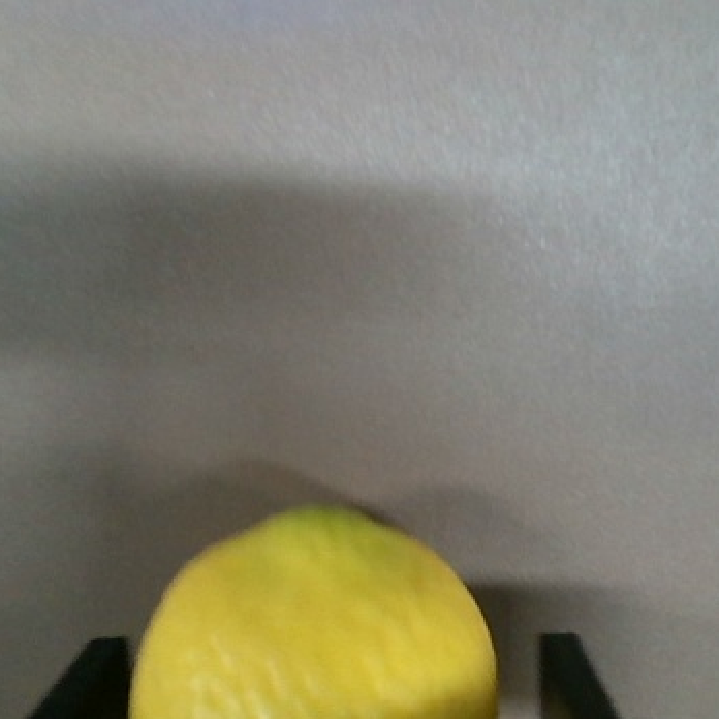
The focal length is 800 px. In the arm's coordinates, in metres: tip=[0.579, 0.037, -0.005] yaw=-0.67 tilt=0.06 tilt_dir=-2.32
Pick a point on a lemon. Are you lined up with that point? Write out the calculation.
Lemon: at (310, 691)
Where the gripper would land: (336, 655)
Gap right in the image ≈ 0.000 m
Gap up in the image ≈ 0.023 m (measured parallel to the ground, though from here the point appears below the landing spot)
Image right, in the arm's axes = (cos(yaw), sin(yaw)) = (cos(-0.67), sin(-0.67)) = (0.784, -0.621)
Image up, in the arm's axes = (-sin(yaw), cos(yaw)) = (0.621, 0.784)
Move = gap right × image right + gap up × image up = 0.000 × (0.784, -0.621) + 0.023 × (0.621, 0.784) = (0.014, 0.018) m
Goal = tip + move = (0.579, 0.037) + (0.014, 0.018) = (0.593, 0.055) m
Length of the move = √(0.014² + 0.018²) = 0.023 m
Lined up (within 0.02 m)? 0.023 ≥ 0.02, so no
